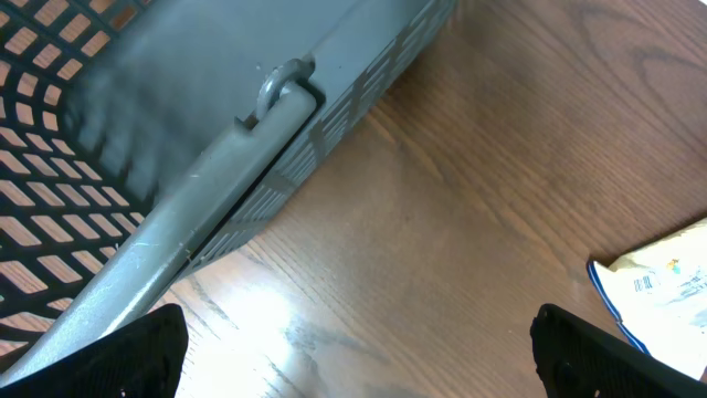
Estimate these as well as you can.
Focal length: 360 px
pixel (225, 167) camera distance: 14.0 cm.
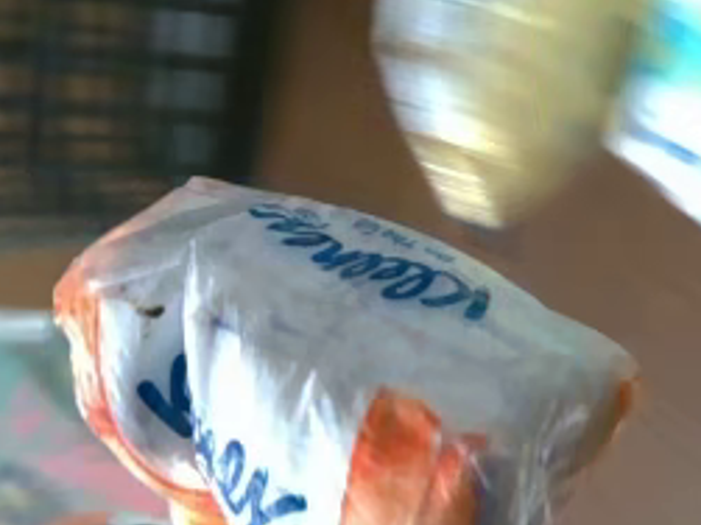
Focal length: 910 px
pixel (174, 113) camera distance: 58.5 cm.
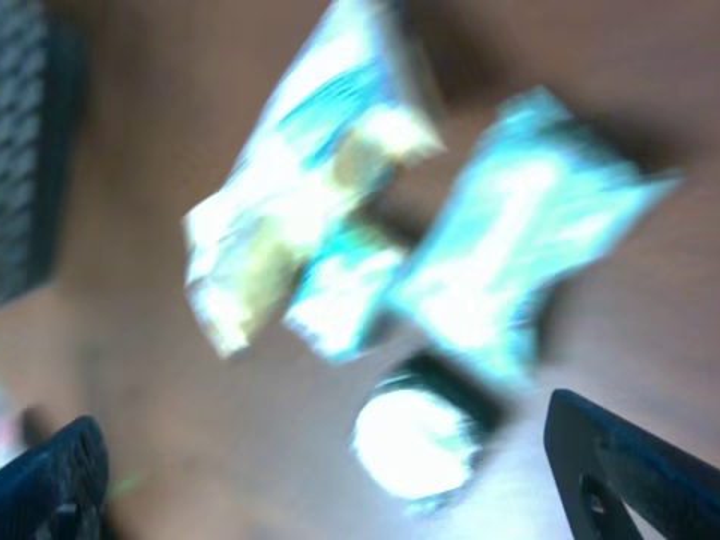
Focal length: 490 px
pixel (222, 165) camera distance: 37.0 cm.
